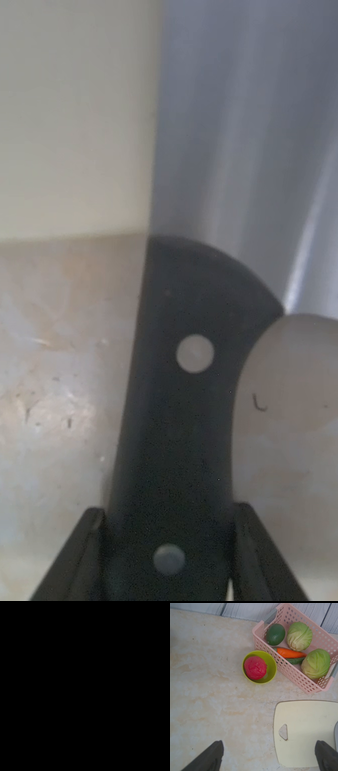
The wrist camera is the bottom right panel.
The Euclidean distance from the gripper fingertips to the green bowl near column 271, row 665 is 10.7 inches.
